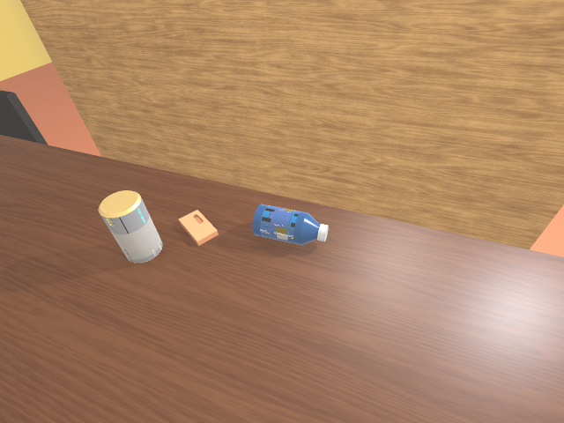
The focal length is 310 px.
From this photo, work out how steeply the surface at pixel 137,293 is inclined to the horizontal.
About 0 degrees.

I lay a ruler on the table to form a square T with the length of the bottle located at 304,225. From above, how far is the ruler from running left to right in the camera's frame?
About 69 degrees.

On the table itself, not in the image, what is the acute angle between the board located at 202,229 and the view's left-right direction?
About 51 degrees.

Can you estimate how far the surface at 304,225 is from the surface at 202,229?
About 20.4 centimetres.

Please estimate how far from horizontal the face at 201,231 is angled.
About 0 degrees.

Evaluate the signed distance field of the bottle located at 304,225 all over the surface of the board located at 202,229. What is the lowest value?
About 7.5 centimetres.

